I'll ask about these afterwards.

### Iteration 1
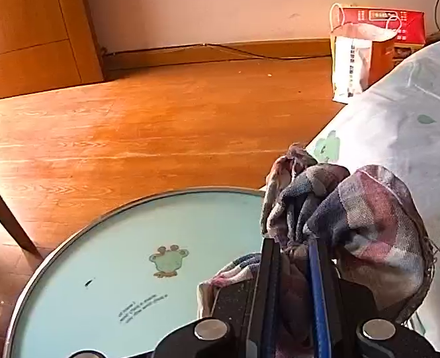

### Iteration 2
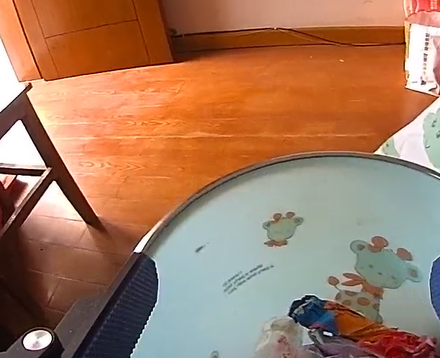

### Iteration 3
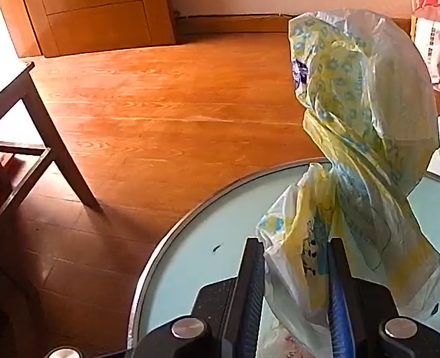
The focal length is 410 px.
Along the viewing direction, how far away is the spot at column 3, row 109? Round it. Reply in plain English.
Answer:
From the viewpoint of this photo, the spot at column 3, row 109 is 83 cm away.
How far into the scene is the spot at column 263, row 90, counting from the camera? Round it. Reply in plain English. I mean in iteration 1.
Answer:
The distance between the lens and the spot at column 263, row 90 is 156 cm.
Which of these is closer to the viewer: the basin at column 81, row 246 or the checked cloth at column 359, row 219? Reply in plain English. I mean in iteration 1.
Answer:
The basin at column 81, row 246 and the checked cloth at column 359, row 219 differ in depth, and the closer of them is the checked cloth.
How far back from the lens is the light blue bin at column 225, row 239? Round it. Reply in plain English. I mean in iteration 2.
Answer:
The light blue bin at column 225, row 239 appears at a camera distance of 28 cm.
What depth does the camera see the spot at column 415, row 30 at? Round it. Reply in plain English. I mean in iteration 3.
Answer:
The spot at column 415, row 30 sits 119 cm from the camera.
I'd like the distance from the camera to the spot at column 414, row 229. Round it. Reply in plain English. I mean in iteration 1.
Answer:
The range from the camera to the spot at column 414, row 229 is 11 cm.
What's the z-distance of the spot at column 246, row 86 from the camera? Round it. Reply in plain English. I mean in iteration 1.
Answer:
Measured from the camera, the spot at column 246, row 86 is 160 cm away.
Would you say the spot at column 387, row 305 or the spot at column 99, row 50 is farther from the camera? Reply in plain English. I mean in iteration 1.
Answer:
Looking at the spot at column 387, row 305 and the spot at column 99, row 50, the one further back is the spot at column 99, row 50.
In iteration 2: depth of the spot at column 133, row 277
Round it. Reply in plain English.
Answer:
From the lens, the spot at column 133, row 277 is about 10 cm away.
